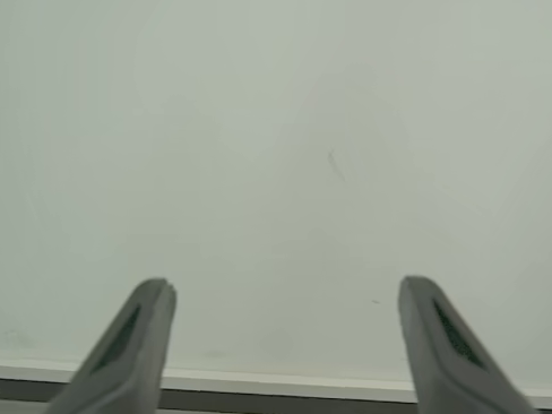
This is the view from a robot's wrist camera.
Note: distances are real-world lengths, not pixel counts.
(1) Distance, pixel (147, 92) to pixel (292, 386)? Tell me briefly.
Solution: About 0.409 m.
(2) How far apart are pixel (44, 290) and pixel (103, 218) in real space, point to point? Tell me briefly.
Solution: 0.128 m
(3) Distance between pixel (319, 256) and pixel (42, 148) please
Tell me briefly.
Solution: Looks like 0.323 m.
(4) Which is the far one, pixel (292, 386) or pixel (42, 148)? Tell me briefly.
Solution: The farther one is pixel (292, 386).
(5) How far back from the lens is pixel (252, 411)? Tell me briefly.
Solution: About 0.733 m.
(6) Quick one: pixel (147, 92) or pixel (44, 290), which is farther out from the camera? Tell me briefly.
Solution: Pixel (44, 290) is the more distant one.
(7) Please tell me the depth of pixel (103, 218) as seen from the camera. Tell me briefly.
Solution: That's 0.614 m.
